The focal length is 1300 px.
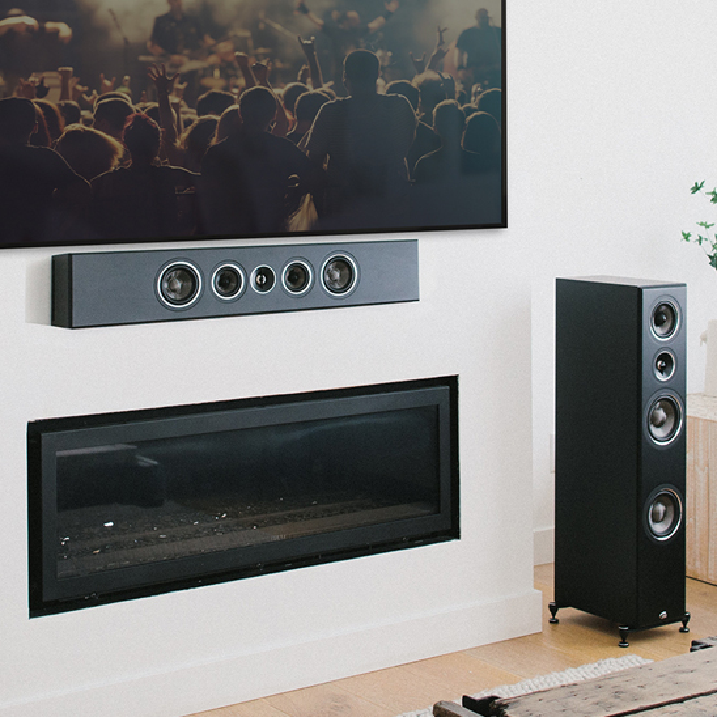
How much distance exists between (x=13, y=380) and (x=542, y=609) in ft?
5.46

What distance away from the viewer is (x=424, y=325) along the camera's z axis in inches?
133

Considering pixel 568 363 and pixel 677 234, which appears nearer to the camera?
pixel 568 363

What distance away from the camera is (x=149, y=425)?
9.60ft

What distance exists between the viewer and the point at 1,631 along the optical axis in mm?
2752

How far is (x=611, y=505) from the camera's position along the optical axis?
140 inches

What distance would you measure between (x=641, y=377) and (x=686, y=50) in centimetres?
157

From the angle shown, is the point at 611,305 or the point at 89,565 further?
the point at 611,305

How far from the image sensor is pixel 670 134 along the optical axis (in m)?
4.48

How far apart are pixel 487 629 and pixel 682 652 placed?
0.50 metres

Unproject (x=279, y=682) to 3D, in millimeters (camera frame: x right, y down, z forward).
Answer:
(-193, 782, 3169)

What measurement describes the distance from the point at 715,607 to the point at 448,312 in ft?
3.99

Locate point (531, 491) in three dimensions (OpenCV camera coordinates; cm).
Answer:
(48, 37, 367)

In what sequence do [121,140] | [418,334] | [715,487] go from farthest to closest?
1. [715,487]
2. [418,334]
3. [121,140]

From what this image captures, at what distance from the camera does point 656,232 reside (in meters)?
4.46

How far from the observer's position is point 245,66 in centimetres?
299

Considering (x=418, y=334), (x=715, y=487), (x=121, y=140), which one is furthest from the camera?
(x=715, y=487)

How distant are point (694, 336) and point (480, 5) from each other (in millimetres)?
1731

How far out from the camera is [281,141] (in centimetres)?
307

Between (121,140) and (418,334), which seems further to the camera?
(418,334)

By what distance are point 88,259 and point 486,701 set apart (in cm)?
126

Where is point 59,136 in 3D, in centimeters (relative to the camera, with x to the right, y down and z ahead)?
(-64, -48, 273)

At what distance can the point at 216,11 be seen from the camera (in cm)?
293
